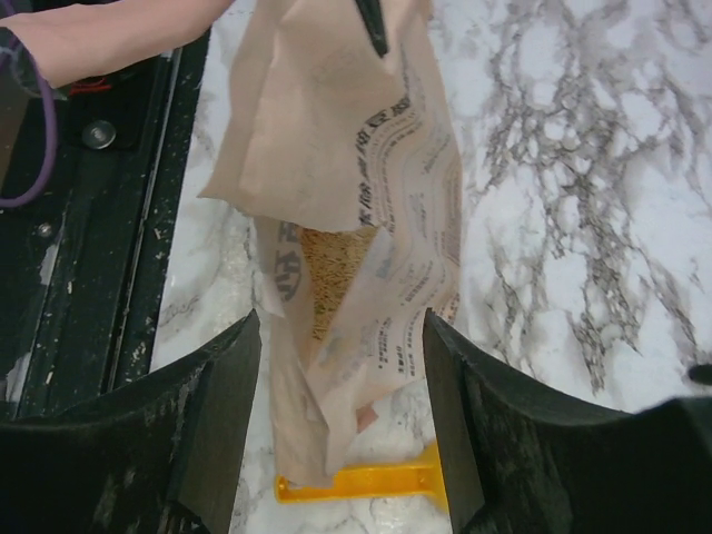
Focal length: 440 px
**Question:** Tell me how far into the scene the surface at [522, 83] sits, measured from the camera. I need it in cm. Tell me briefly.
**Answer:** The scene depth at the surface at [522, 83] is 45.3 centimeters.

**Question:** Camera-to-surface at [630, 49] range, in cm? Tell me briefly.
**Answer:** The scene depth at the surface at [630, 49] is 47.2 centimeters.

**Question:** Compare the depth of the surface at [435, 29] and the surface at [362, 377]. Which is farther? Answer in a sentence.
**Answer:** Comparing the surface at [362, 377] and the surface at [435, 29], the more distant object is the surface at [435, 29].

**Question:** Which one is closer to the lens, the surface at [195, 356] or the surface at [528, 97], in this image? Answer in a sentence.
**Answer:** The nearer to the camera, of the surface at [195, 356] and the surface at [528, 97], is the surface at [195, 356].

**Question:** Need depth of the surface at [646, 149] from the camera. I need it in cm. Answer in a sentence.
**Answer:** Looking through the camera, the surface at [646, 149] is about 43.8 centimeters away.

